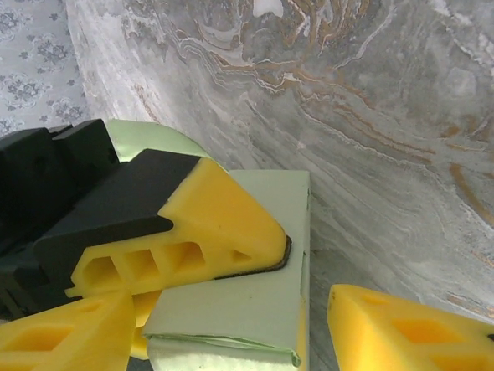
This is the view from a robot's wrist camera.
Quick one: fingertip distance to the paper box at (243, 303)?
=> Around 7 mm, I'd say.
